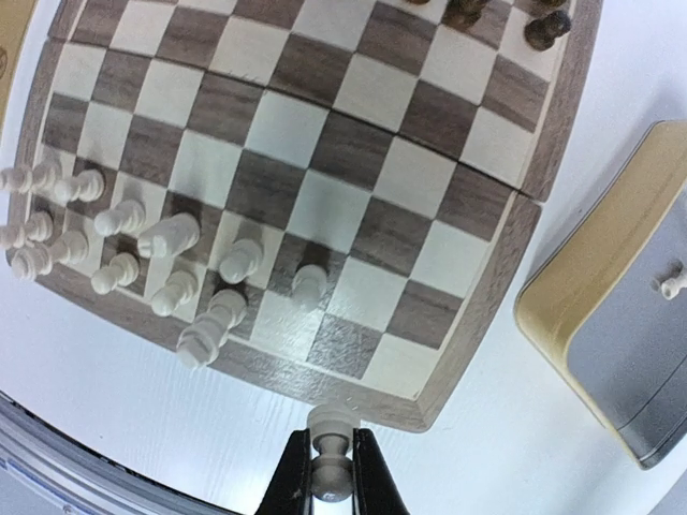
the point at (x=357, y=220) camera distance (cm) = 16.5
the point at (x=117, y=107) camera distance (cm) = 15.2
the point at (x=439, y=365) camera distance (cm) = 18.3
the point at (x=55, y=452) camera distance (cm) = 23.7
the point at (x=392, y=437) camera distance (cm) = 22.3
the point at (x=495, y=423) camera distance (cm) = 22.1
